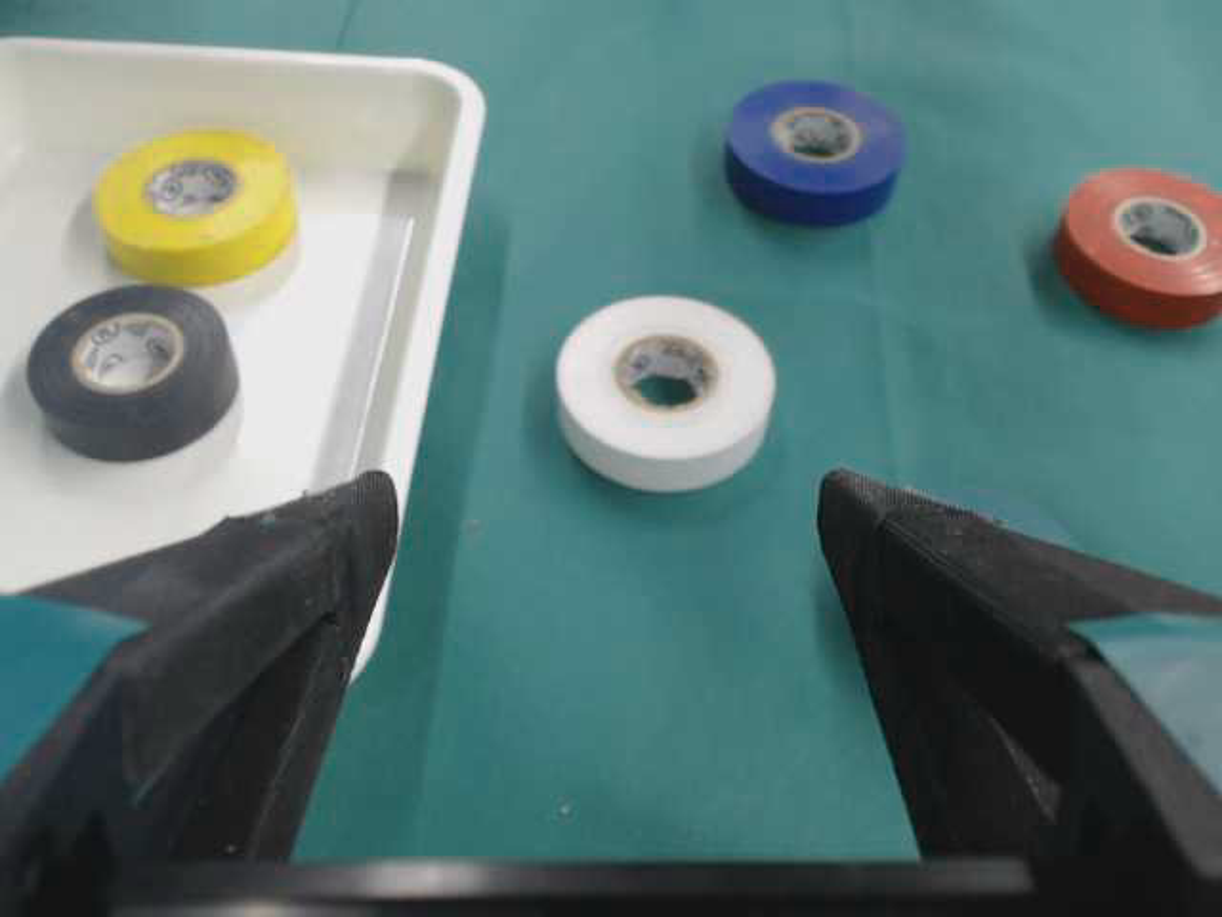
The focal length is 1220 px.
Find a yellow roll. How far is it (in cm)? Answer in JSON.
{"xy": [193, 209], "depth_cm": 46.9}
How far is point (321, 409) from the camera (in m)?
0.431
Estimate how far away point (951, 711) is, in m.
0.133
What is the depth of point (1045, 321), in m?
0.470
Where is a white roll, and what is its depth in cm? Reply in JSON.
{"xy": [663, 381], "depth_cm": 44.4}
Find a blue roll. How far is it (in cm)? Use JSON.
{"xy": [812, 148], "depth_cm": 51.9}
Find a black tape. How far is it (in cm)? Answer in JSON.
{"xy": [121, 335], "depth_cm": 42.9}
